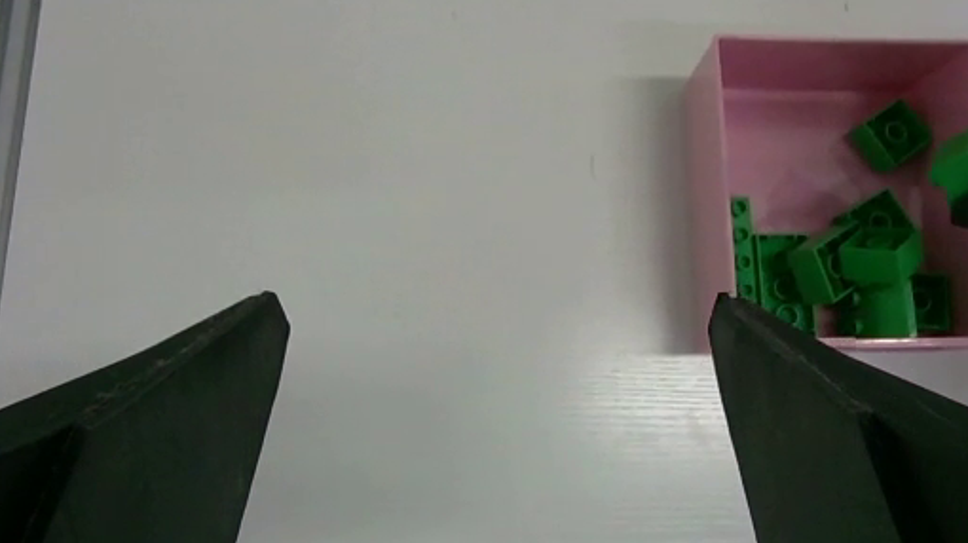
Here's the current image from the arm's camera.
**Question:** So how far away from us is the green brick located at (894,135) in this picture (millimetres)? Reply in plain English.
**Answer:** The green brick located at (894,135) sits 449 mm from the camera.

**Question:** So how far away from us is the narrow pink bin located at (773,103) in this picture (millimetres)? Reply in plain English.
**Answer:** The narrow pink bin located at (773,103) sits 465 mm from the camera.

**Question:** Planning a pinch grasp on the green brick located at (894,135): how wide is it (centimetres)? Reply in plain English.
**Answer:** A gripper closing on the green brick located at (894,135) needs an opening of about 3.9 cm.

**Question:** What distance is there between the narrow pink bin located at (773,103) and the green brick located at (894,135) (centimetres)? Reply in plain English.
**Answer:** A string stretched from the narrow pink bin located at (773,103) to the green brick located at (894,135) would measure 7.4 cm.

